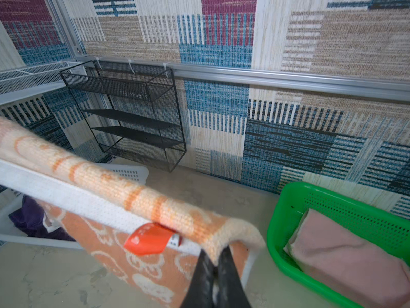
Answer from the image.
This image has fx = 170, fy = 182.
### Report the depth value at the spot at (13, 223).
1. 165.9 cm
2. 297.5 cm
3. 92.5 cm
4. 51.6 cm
4

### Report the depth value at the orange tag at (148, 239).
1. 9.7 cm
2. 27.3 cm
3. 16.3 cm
1

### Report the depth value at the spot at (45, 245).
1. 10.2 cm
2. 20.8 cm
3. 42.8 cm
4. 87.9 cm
3

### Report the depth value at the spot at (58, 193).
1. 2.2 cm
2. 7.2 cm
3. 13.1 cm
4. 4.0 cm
3

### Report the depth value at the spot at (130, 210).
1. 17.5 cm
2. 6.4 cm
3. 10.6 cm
3

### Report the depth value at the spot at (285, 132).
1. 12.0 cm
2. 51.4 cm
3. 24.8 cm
2

